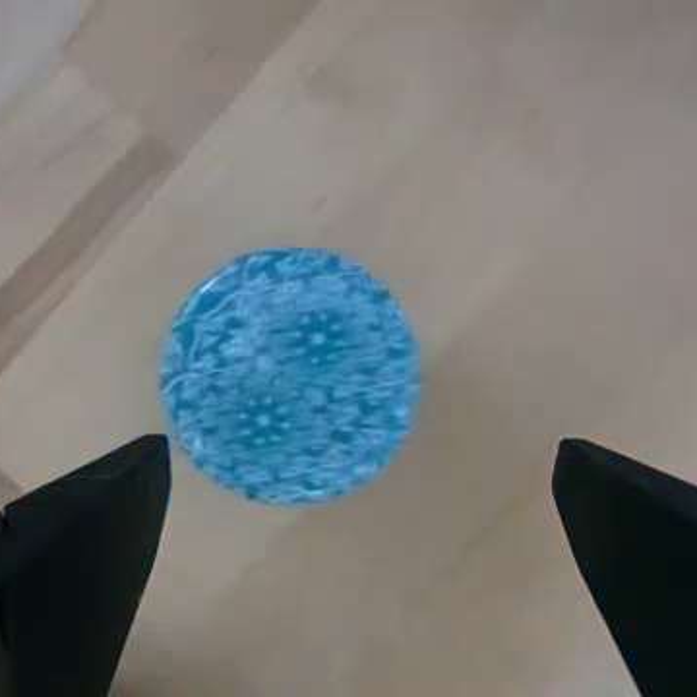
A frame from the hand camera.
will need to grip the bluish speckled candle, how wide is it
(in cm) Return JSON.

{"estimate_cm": 6.2}

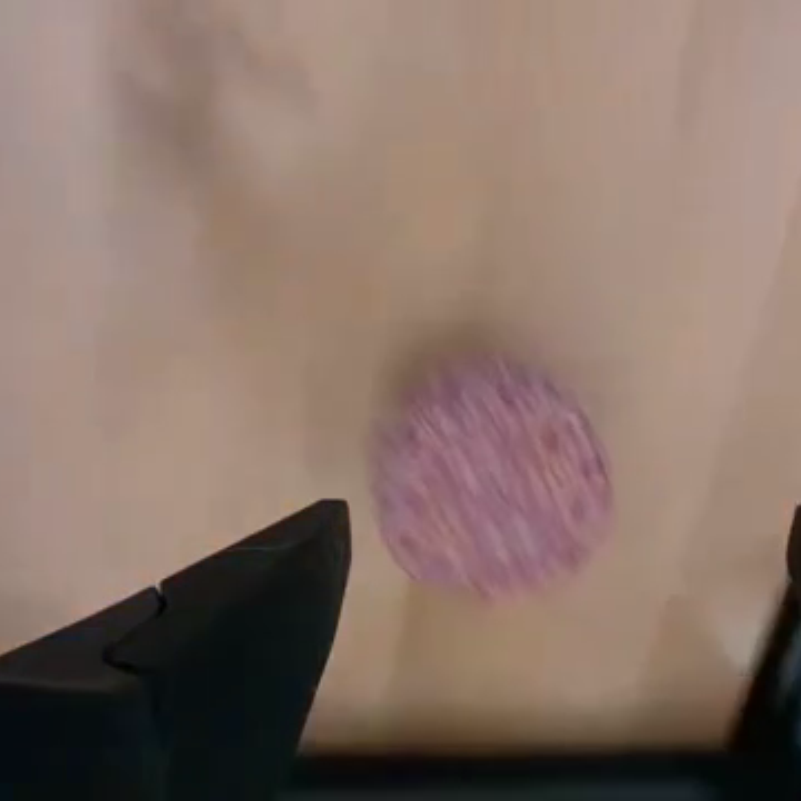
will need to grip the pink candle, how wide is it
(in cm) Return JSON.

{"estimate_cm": 6.2}

